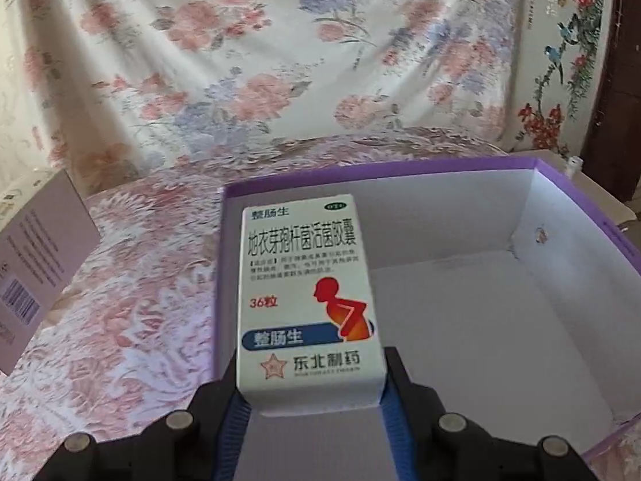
<question>How far into the scene is the purple container, counting from the camera? Reply in plain English.</question>
<answer>246 mm, roughly.</answer>
<question>What's the grasp width for the white medicine box? Reply in plain English.</question>
<answer>Close to 39 mm.</answer>
